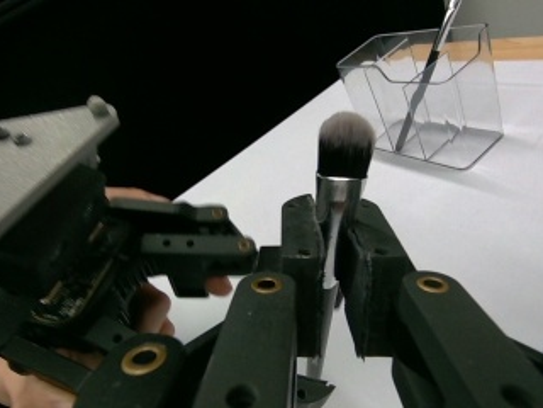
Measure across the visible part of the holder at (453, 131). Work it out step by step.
Real span ≈ 12.3 cm
Edges: (410, 32), (429, 161)
Span in pixels = √((429 - 410)² + (161 - 32)²) = 130 px
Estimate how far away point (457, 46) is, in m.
0.304
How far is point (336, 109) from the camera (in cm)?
53.3
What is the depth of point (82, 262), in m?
0.149
